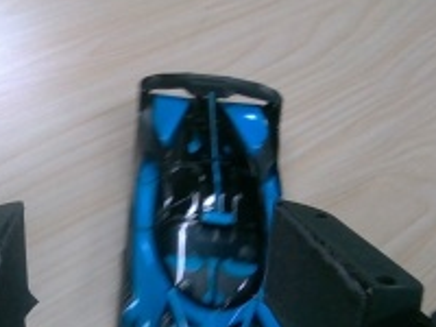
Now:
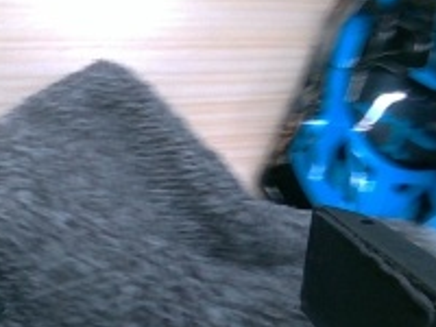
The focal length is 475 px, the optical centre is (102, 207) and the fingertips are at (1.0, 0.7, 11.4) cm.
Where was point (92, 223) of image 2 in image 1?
out of view
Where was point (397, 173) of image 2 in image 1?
[220, 317]
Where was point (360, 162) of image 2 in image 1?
[188, 323]
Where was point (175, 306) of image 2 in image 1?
out of view
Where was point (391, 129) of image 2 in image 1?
[202, 274]
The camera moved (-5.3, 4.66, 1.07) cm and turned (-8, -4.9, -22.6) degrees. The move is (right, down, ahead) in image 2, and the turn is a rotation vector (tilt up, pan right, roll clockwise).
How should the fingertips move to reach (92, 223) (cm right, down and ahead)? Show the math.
In image 1: out of view, so can't triangulate
Depth ≈ 12.9 cm
Right of the camera = (x − centre x) × depth ÷ focal length = (92 − 102) × 12.9 ÷ 475 = -0.3 cm
Down from the camera = (y − centre y) × depth ÷ focal length = (223 − 207) × 12.9 ÷ 475 = 0.4 cm
From the fingertips = (right, down, depth) − fingertips = (-0.3, 0.4, 12.9) − (1.0, 0.7, 11.4) = (-1.3, -0.3, 1.5) cm
If I closed now, would that point be between the fingertips? no
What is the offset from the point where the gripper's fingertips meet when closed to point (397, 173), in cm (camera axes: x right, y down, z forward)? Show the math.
In image 1: (220, 317)
Lens distortion: small
With the camera's turn undone = (220, 317) rotated by (8, 4.9, 22.6) degrees = (220, 296)
Disparity in x = 220 − 397 = -177 px
Pixels from centre = 220 − 102 = 118 px
Depth = (focal length × move right − pixels from centre × move ahead) ÷ disparity = (475 × (-5.3) − 118 × 1.07) ÷ (-177) = (-2517.5 − 126.26) ÷ (-177) = -2643.76 ÷ (-177) = 14.9 cm
Right of the camera = (x − centre x) × depth ÷ focal length = (397 − 102) × 14.9 ÷ 475 = 9.3 cm
Down from the camera = (y − centre y) × depth ÷ focal length = (173 − 207) × 14.9 ÷ 475 = -1.1 cm
From the fingertips = (right, down, depth) − fingertips = (9.3, -1.1, 14.9) − (1.0, 0.7, 11.4) = (8.3, -1.8, 3.5) cm
If I closed now, would that point be between the fingertips? no
